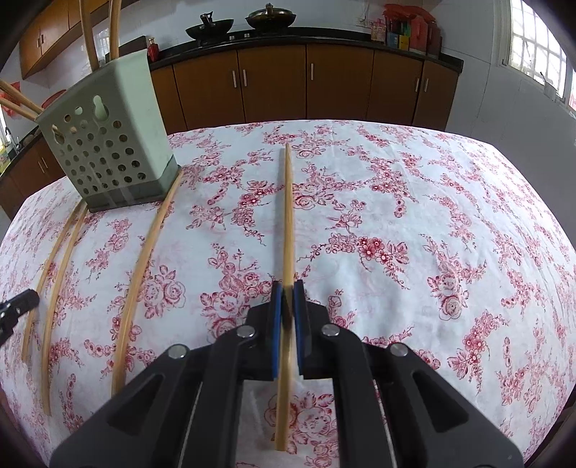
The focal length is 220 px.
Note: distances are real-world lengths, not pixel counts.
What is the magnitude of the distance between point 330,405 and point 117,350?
0.134 metres

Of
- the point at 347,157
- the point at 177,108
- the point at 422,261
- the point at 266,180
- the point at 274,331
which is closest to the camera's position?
the point at 274,331

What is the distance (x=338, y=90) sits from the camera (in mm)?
1096

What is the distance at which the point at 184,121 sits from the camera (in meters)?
1.123

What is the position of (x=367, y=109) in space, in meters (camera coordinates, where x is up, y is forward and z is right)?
(0.813, 1.198, 0.522)

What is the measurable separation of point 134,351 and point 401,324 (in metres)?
0.166

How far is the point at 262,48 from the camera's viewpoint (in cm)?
86.2

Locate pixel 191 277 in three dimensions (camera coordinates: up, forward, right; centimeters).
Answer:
(-2.9, 13.6, -6.4)

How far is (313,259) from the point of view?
144 mm

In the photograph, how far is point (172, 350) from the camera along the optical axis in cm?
6.3

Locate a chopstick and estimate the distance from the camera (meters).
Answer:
(288, 223), 0.163 meters

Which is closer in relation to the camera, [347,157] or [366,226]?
[366,226]

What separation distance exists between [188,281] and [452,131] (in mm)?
1913

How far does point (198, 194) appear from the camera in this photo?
19.1 cm

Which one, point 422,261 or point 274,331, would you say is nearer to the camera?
point 274,331

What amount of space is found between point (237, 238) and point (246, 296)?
46mm

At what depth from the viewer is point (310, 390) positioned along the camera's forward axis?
9.2cm

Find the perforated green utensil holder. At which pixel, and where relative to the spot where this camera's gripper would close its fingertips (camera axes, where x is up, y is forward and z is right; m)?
(108,144), offset (0.114, 0.003, -0.155)

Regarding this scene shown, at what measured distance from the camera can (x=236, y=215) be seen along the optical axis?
0.561 ft
